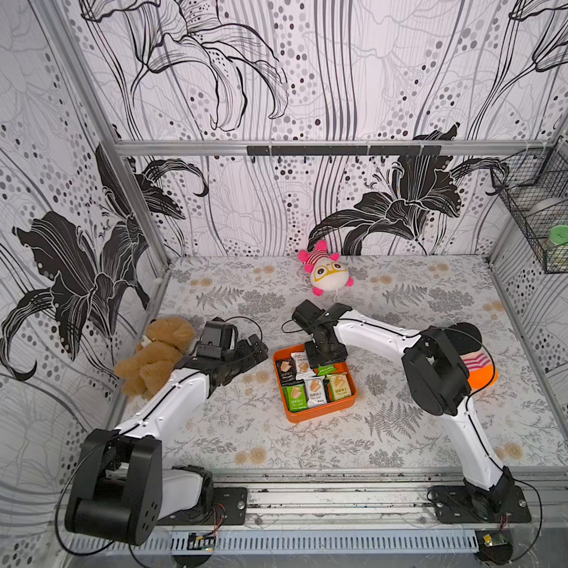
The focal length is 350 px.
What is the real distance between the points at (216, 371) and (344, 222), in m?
0.714
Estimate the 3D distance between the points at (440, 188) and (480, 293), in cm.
36.6
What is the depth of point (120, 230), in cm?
100.8
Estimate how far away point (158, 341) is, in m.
0.925
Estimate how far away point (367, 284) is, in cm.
116.6
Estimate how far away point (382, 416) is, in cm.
88.3
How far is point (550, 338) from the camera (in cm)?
98.9
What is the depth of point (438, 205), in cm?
111.6
